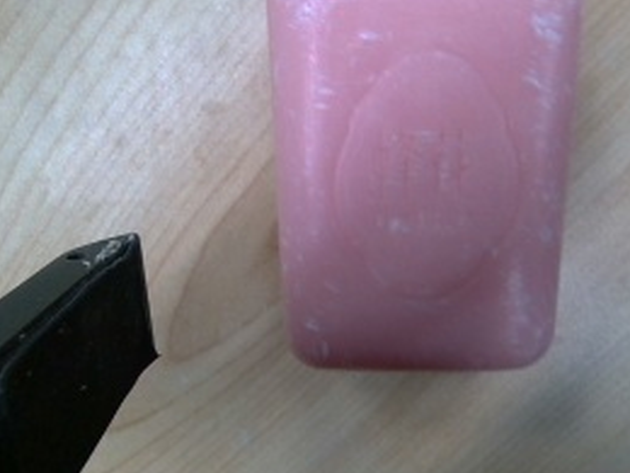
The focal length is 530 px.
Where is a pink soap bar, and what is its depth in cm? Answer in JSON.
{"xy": [427, 42], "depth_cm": 8.3}
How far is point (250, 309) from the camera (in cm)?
12.8
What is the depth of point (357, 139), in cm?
8.7
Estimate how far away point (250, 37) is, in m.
0.111
